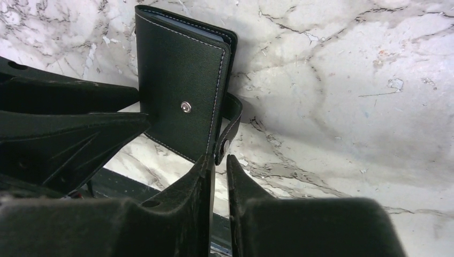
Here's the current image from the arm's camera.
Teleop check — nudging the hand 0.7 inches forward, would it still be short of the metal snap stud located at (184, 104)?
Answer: yes
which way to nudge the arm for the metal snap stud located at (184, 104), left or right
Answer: left
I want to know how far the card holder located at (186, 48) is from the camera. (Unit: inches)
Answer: 5.7 inches
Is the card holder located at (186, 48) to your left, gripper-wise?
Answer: yes
